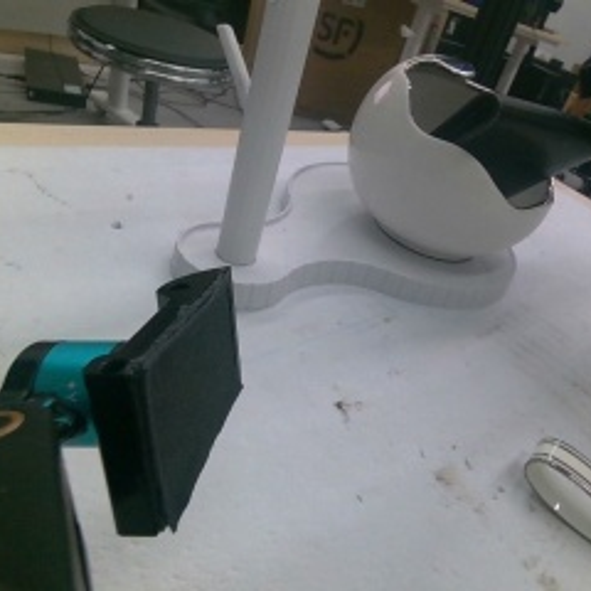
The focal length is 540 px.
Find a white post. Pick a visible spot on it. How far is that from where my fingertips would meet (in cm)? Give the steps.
Where the fingertips would meet: at (422, 330), depth ≈ 11.4 cm
White post: at (286, 25), depth ≈ 20.8 cm
Forward = object depth − fingertip depth = 20.8 − 11.4 = 9.4 cm
Right of the fingertips ≈ -4.5 cm
Down from the fingertips ≈ -11.3 cm
Straight-line distance = √(forward² + right² + down²) = √(9.4² + (-4.5)² + (-11.3)²) = 15.4 cm
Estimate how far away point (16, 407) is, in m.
0.064
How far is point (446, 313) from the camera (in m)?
0.319
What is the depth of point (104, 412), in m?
0.068
